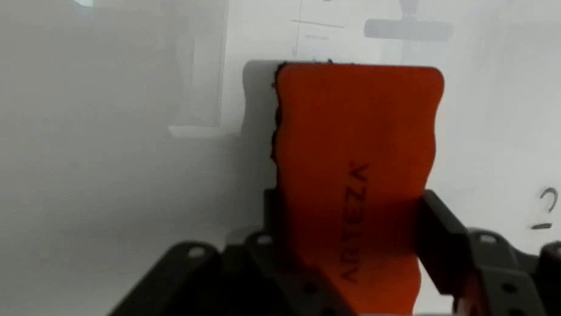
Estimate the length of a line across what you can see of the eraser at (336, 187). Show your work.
Actual size: about 5.1 cm
Opposite edges: (277, 185), (423, 192)
Size in the image = sqrt((423 - 277)^2 + (192 - 185)^2) = 146 px
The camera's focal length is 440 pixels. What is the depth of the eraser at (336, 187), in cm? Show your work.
Distance = focal length * actual size / size in the image = 440 * 5.1 / 146 = 15.4 cm
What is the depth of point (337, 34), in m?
0.172
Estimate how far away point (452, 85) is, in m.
0.209
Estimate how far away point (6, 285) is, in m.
0.138
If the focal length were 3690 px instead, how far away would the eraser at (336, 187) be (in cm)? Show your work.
Distance = focal length * actual size / size in the image = 3690 * 5.1 / 146 = 128.9 cm
